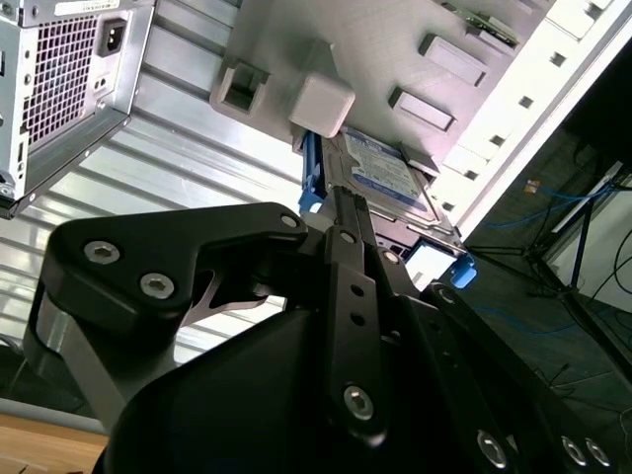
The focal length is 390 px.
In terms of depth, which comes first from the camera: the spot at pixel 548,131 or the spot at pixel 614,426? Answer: the spot at pixel 548,131
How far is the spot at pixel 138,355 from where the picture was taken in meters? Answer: 0.073 m
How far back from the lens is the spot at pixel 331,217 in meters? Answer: 0.143 m
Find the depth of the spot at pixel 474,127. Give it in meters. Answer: 0.360 m
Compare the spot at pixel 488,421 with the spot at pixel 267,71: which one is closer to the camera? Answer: the spot at pixel 488,421
